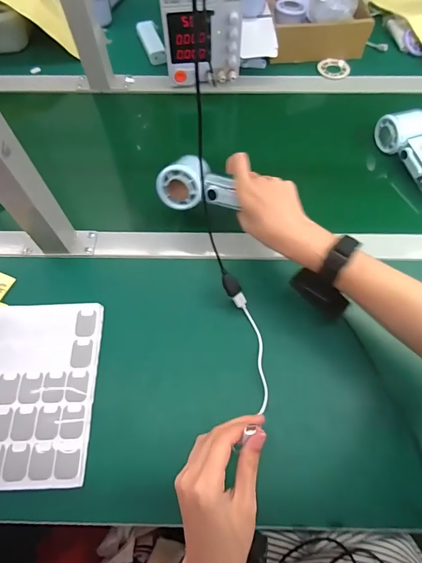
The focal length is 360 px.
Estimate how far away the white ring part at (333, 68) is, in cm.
68.4
